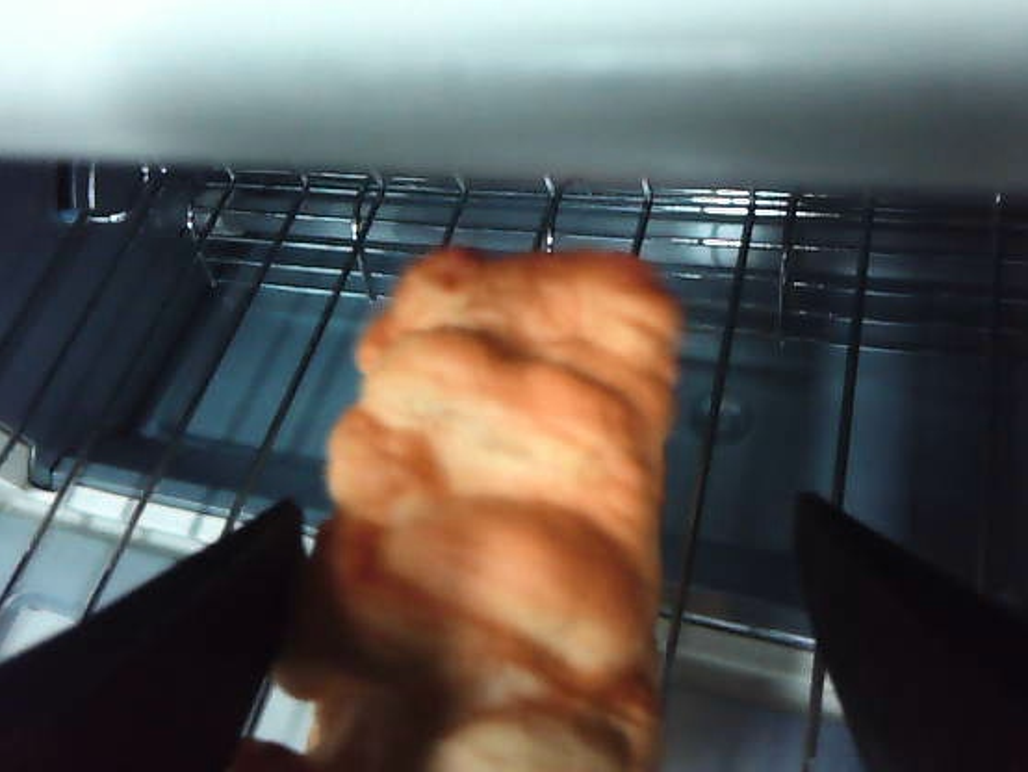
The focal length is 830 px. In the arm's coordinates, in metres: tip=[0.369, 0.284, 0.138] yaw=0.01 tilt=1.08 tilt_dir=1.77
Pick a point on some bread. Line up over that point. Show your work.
Bread: pixel (505, 511)
Spot straight below the gripper: (554, 524)
Gap right in the image: about -0.003 m
Gap up in the image: about -0.002 m
Image right, in the arm's axes = (cos(yaw), sin(yaw)) = (cos(0.01), sin(0.01)) = (1.000, 0.010)
Image up, in the arm's axes = (-sin(yaw), cos(yaw)) = (-0.010, 1.000)
Move = gap right * image right + gap up * image up = -0.003 * (1.000, 0.010) + (-0.002) * (-0.010, 1.000) = (-0.003, -0.002) m
New position = tip + move = (0.369, 0.284) + (-0.003, -0.002) = (0.366, 0.282) m
Length of the move = sqrt((-0.003)^2 + (-0.002)^2) = 0.004 m
Lined up before moving (within 0.02 m)? 0.004 < 0.02, so yes
